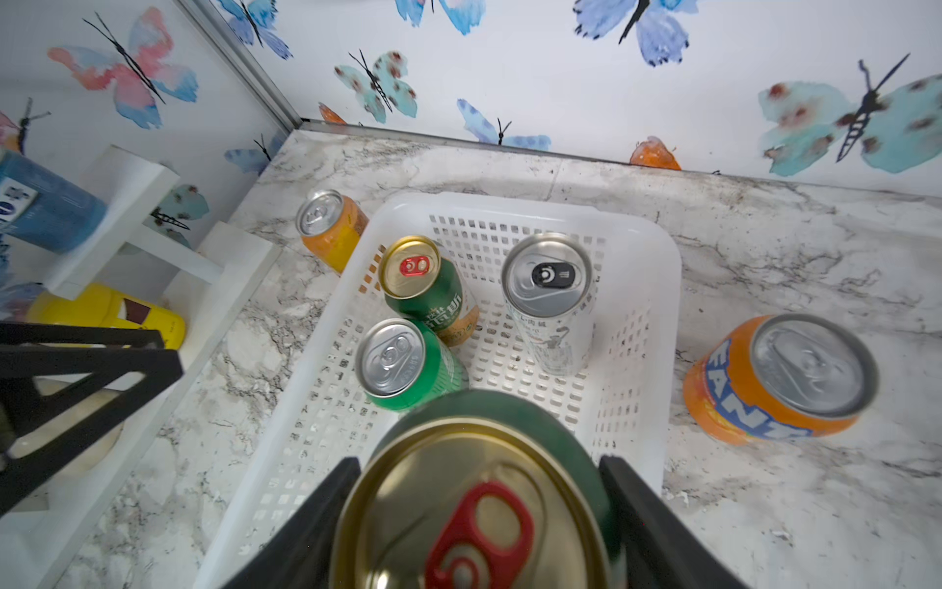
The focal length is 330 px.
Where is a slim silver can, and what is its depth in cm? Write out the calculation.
Position in the image: (547, 277)
Endpoints: (511, 315), (595, 294)
Apparent size = sqrt((595 - 511)^2 + (315 - 294)^2) = 87 px
True size: about 4.9 cm
Distance from the camera = focal length * true size / apparent size = 330 * 4.9 / 87 = 18.6 cm
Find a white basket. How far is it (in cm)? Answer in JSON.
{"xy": [610, 403], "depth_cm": 26.1}
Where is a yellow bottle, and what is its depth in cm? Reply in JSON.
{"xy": [103, 307], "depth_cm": 35.1}
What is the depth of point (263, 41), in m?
0.512
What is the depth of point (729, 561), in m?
0.235
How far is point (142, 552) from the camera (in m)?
0.347
